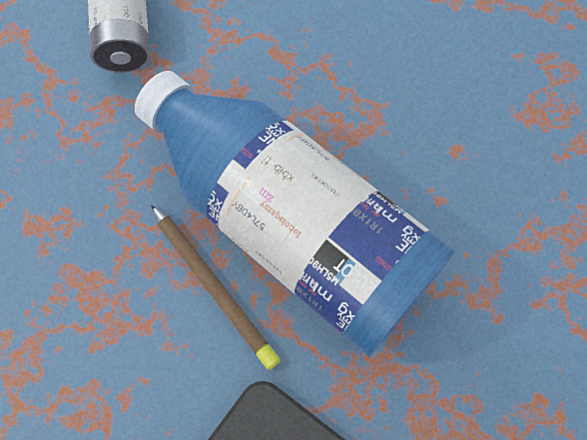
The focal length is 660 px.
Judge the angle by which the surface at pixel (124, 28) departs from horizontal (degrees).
23
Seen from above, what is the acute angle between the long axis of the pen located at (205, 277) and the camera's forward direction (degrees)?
35
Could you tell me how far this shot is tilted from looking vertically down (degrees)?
19
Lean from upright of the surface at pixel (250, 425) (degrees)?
90
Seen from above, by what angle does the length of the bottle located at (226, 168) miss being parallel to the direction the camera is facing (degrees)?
45
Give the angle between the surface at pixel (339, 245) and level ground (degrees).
15
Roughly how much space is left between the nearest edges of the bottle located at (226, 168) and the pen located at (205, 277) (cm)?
2
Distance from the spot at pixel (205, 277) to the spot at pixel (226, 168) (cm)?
7
